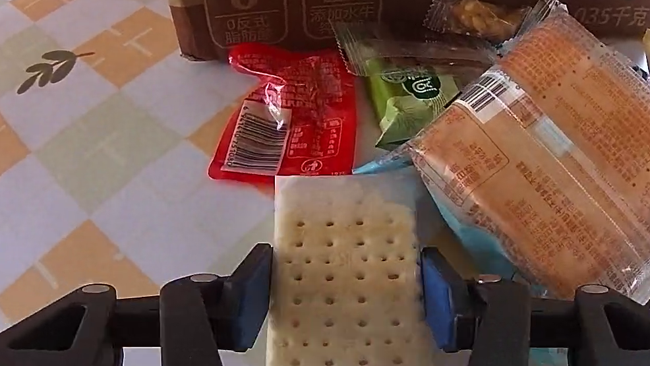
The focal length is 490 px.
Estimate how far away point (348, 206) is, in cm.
14.8
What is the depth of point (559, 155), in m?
0.14
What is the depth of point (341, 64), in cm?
22.3
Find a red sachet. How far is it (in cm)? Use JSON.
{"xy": [295, 124], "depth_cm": 20.9}
